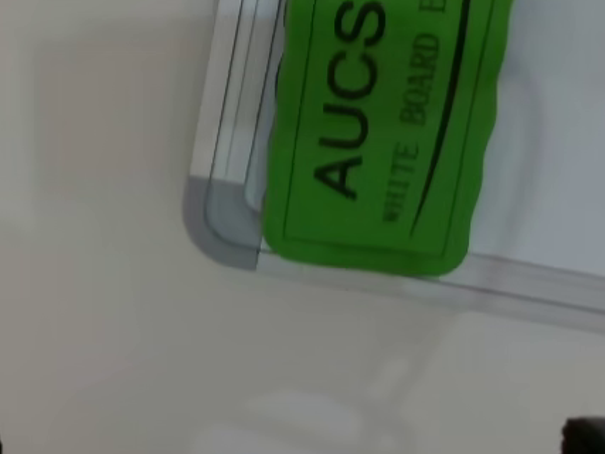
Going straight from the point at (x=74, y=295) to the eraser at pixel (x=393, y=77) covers 0.124 metres.
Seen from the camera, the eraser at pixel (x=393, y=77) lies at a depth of 0.233 metres.
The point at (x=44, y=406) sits 0.288 metres from the camera.
